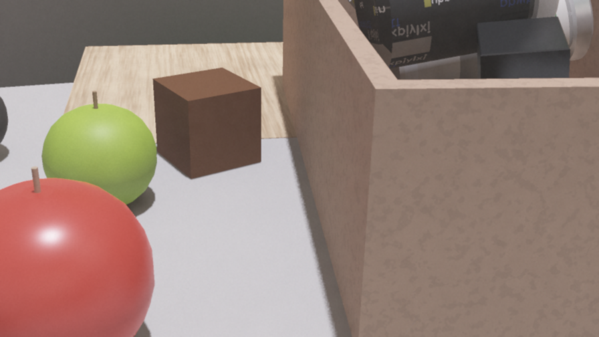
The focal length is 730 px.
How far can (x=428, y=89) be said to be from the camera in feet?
0.879

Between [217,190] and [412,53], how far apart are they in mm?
146

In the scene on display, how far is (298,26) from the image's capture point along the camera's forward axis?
51.6 centimetres

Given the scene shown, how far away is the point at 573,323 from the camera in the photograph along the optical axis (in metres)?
0.320

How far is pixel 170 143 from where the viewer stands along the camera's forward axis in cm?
49.0

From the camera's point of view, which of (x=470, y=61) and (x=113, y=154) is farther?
(x=470, y=61)

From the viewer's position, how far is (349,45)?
12.65 inches

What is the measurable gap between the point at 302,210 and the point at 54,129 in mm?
149

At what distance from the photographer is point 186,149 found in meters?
0.470

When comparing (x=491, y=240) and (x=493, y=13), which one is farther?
(x=493, y=13)

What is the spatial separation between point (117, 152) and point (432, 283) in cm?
19.2

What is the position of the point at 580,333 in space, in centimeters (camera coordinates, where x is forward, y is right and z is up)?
(32.3, 12.4, -7.3)

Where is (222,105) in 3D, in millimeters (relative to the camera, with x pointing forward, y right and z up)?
(466, -49, 40)

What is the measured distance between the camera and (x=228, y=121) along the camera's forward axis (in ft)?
1.554

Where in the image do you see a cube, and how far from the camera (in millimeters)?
[208,121], 465 millimeters

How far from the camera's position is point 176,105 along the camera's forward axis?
468 millimetres

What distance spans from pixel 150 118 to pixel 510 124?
354 millimetres

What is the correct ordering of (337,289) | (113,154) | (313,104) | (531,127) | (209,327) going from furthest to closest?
(313,104) → (113,154) → (337,289) → (209,327) → (531,127)
